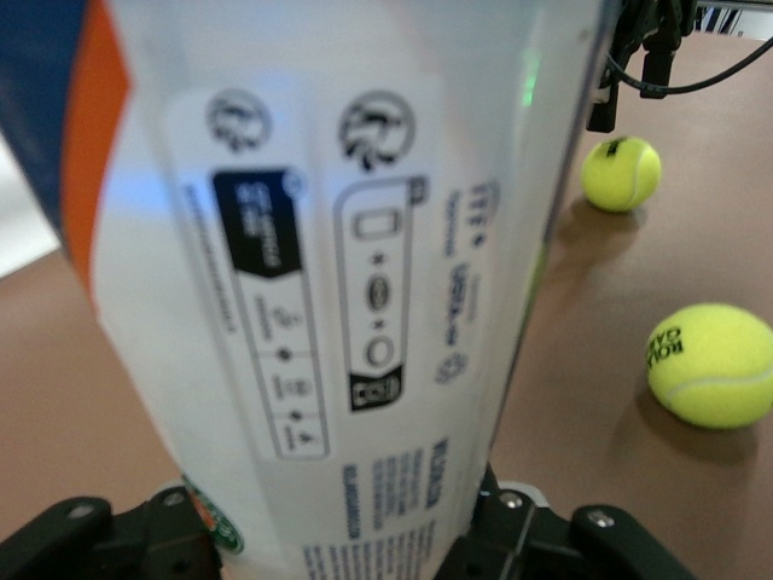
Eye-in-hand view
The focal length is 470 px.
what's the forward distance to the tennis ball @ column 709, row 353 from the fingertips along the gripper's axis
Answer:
~0.084m
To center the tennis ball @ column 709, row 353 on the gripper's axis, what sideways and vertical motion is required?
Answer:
Right: 0.179m; up: 0.024m
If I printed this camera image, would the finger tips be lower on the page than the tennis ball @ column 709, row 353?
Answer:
Yes
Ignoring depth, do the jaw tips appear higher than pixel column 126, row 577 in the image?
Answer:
Yes
